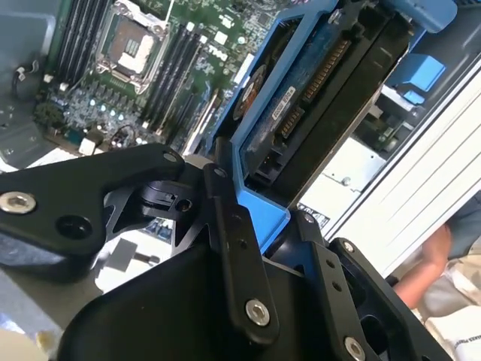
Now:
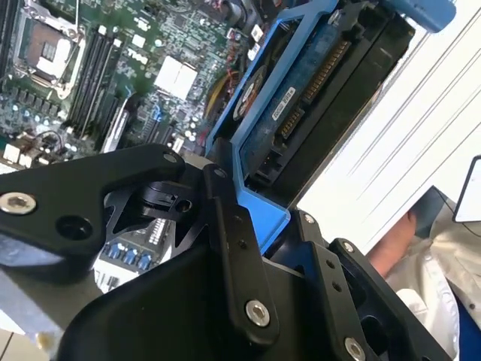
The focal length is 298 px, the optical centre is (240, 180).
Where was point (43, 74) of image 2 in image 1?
[123, 70]
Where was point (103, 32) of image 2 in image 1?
[190, 29]
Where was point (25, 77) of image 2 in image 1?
[106, 72]
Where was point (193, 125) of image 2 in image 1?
hidden
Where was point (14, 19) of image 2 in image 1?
[102, 15]
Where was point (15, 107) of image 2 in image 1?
[92, 102]
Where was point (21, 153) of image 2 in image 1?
[96, 147]
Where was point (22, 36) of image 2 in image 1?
[108, 32]
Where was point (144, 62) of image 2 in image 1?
[224, 58]
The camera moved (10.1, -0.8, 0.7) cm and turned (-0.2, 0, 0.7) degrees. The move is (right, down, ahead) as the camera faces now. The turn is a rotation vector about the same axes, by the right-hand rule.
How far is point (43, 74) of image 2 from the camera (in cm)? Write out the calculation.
Same point in image 1: (123, 70)
Lens distortion: small
With the camera's turn undone = (123, 70) rotated by (0.2, 0, -0.7) degrees = (122, 70)
Parallax in x = 122 − 43 = 79 px
Pixels from centre = 122 − 240 = -118 px
Depth = (focal length × move right − pixels from centre × move ahead) / parallax = (298 × 10.1 − (-118) × 0.7) / 79 = (3009.8 − (-82.6)) / 79 = 3092.4 / 79 = 39.1 cm
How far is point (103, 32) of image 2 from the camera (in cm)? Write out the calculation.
Same point in image 1: (190, 29)
Lens distortion: small
With the camera's turn undone = (190, 29) rotated by (0.2, 0, -0.7) degrees = (188, 28)
Parallax in x = 188 − 103 = 85 px
Pixels from centre = 188 − 240 = -52 px
Depth = (focal length × move right − pixels from centre × move ahead) / parallax = (298 × 10.1 − (-52) × 0.7) / 85 = (3009.8 − (-36.4)) / 85 = 3046.2 / 85 = 35.8 cm
